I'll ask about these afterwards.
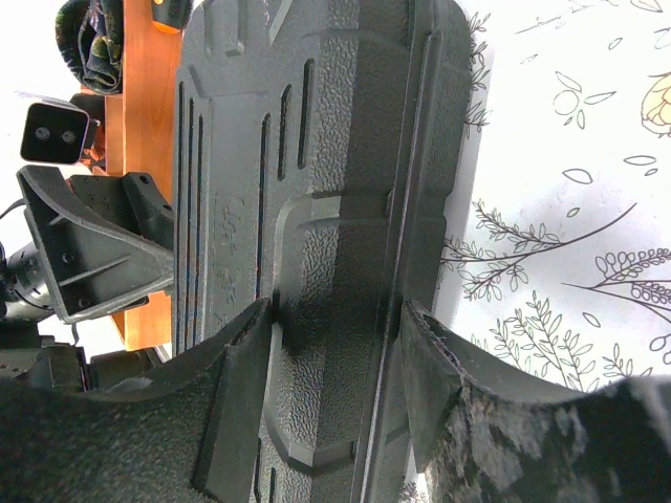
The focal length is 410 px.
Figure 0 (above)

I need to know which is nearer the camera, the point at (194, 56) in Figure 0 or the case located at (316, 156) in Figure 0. The case located at (316, 156) in Figure 0 is closer to the camera.
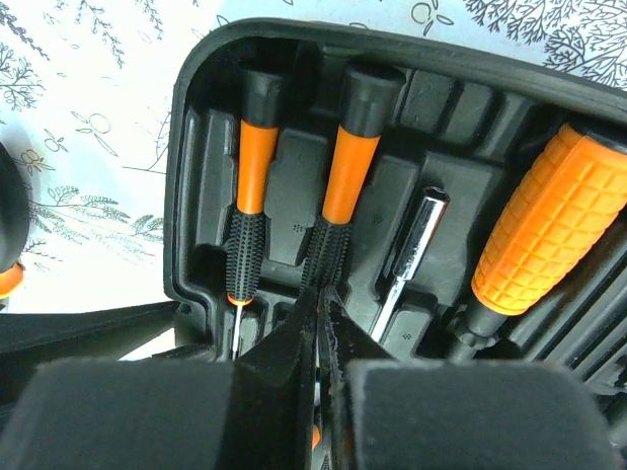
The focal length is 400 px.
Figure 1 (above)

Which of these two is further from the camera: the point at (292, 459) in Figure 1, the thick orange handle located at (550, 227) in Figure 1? The thick orange handle located at (550, 227) in Figure 1, by depth.
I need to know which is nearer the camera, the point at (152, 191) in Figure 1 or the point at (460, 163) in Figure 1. The point at (460, 163) in Figure 1, I think.
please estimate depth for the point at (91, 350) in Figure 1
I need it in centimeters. Somewhere near 14.6 centimetres.
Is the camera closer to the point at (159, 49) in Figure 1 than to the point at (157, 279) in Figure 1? yes
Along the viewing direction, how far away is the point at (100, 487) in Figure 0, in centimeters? Maybe 4.6 centimetres.
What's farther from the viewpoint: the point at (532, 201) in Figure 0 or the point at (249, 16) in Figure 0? Farther: the point at (249, 16) in Figure 0
